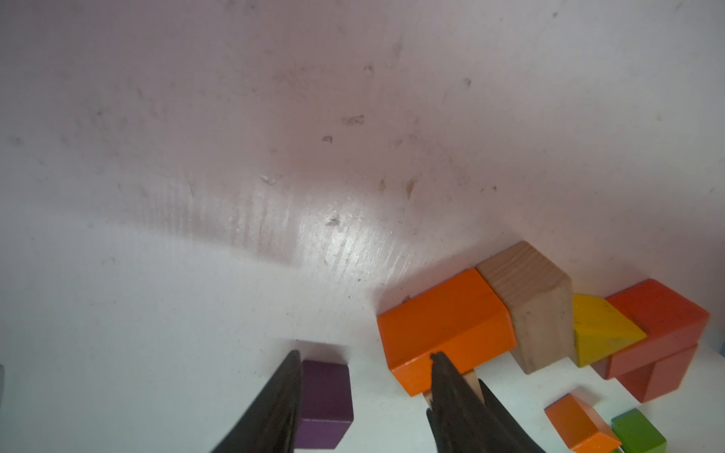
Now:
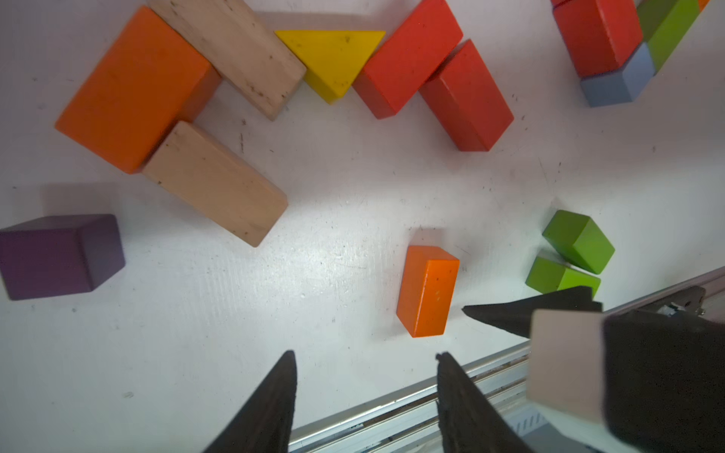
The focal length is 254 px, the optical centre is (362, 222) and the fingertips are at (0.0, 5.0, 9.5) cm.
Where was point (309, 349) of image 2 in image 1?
out of view
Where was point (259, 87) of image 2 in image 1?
[534, 360]
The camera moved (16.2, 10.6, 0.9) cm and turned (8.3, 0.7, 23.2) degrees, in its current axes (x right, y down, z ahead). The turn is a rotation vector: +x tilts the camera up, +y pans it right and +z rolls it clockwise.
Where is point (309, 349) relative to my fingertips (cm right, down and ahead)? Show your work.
Match in image 1: out of view, so can't triangulate
Depth by eye: about 19.5 cm
Right of the camera: about -4.2 cm
Down from the camera: about 9.2 cm
Offset = (right, down, depth) - fingertips = (-4.2, 9.2, 19.5) - (0.0, 5.0, 9.5) = (-4.2, 4.2, 10.0) cm
Between the fingers? no
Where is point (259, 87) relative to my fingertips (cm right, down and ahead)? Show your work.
Match in image 1: (534, 360)
Lens distortion: small
Corrected for the turn = (534, 360) rotated by (-8.3, -0.7, -23.2) degrees = (592, 322)
Shift in x = 592 - 259 = 333 px
Pixels from centre = 592 - 362 = 230 px
Depth = (focal length * move right - pixels from centre * move ahead) / shift = (254 * 16.2 - 230 * 0.9) / 333 = (4114.8 - 207) / 333 = 3907.8 / 333 = 11.7 cm
Right of the camera: about -4.8 cm
Down from the camera: about -5.8 cm
Offset = (right, down, depth) - fingertips = (-4.8, -5.8, 11.7) - (0.0, 5.0, 9.5) = (-4.8, -10.8, 2.2) cm
Between the fingers? no
